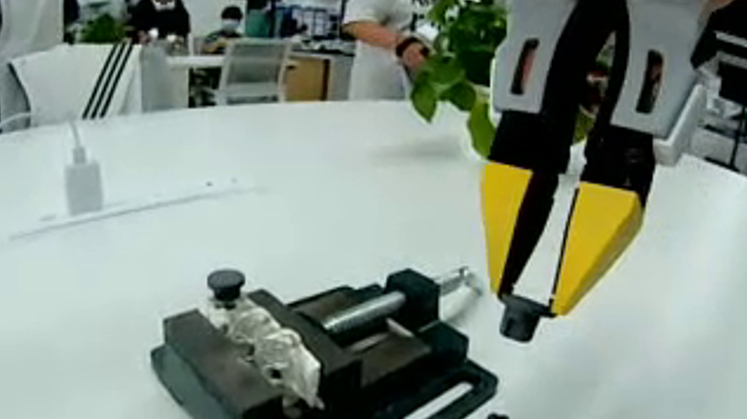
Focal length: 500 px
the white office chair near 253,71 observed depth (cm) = 291.4
